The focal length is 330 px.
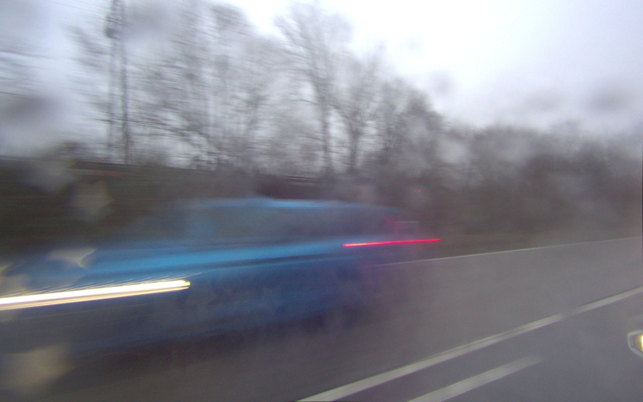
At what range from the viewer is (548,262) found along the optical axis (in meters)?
8.40

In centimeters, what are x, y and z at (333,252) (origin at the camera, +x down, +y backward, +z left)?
(54, -380, -11)

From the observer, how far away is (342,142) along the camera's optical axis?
2066cm

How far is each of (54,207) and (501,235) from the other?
15562 mm

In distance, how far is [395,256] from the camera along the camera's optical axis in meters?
4.31

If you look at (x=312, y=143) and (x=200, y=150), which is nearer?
(x=312, y=143)

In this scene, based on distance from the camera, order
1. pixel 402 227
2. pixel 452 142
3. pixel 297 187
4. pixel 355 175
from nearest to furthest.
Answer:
1. pixel 402 227
2. pixel 297 187
3. pixel 355 175
4. pixel 452 142

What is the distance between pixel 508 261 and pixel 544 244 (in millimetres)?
5008

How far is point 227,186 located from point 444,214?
37.3ft

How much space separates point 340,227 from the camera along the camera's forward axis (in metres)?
4.50

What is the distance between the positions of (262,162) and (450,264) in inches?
381

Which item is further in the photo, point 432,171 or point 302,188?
point 432,171

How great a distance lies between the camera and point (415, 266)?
451cm

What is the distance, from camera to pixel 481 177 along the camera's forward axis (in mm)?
21530

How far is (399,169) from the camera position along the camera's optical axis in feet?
71.8

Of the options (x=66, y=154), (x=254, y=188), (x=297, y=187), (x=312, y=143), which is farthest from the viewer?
(x=312, y=143)

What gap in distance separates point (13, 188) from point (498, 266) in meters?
12.6

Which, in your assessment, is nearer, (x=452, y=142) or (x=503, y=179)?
(x=503, y=179)

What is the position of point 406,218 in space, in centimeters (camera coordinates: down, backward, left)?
(20, -457, -114)

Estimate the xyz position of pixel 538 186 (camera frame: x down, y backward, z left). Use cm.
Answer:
(-127, -2626, -1705)

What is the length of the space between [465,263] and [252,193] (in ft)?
26.6

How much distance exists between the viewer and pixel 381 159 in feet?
73.6

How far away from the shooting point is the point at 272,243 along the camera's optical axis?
140 inches
